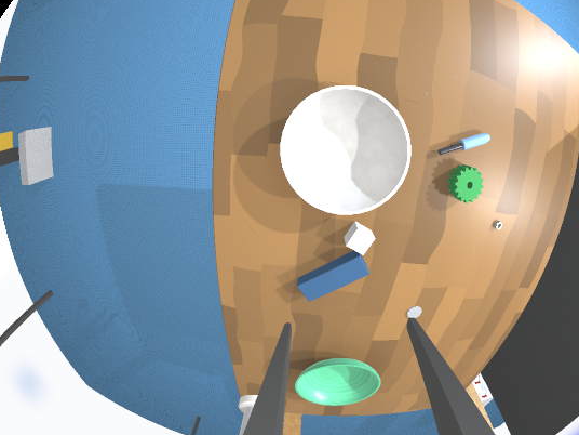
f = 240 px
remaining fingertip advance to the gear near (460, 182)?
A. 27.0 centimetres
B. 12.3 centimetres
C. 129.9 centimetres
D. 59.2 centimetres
B
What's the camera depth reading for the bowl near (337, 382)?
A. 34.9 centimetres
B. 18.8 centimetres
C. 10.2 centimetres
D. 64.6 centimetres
A
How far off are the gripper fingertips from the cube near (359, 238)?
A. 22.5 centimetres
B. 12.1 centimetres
B
